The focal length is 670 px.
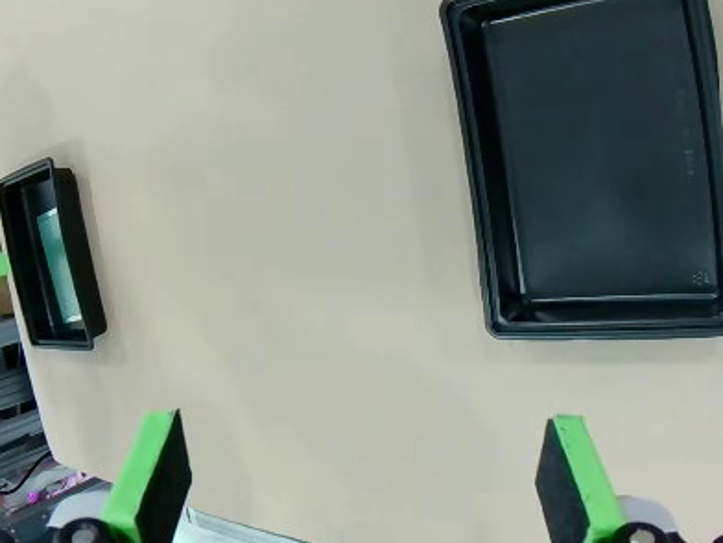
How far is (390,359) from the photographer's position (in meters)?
0.442

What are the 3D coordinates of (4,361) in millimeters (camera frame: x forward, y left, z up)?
(2228, 1343, -348)

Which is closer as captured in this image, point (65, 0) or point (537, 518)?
point (537, 518)

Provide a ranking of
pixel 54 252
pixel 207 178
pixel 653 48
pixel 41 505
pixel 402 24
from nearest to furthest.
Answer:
pixel 653 48 → pixel 402 24 → pixel 207 178 → pixel 54 252 → pixel 41 505

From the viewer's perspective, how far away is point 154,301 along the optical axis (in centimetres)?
57.3

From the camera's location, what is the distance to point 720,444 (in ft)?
1.076

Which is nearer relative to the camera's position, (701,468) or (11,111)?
(701,468)

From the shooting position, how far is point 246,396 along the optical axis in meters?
0.529

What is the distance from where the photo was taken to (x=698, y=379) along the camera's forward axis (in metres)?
0.330

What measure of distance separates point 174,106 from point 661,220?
0.376 metres

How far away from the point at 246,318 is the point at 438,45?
257mm

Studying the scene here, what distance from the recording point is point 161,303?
0.567 m

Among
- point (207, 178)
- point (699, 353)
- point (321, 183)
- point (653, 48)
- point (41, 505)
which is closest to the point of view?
point (653, 48)

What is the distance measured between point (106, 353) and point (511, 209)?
1.485ft

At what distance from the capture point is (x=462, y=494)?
0.432m

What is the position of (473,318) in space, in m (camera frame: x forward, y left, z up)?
(0.401, -0.068, -0.029)

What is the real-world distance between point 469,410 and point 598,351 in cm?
9.7

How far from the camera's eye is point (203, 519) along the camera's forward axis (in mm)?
814

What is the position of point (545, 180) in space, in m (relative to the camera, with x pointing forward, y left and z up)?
(0.355, -0.102, 0.050)

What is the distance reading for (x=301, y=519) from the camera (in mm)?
526

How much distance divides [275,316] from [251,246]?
0.056 m

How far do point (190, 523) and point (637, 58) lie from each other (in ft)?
2.561

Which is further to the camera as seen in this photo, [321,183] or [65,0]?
[65,0]
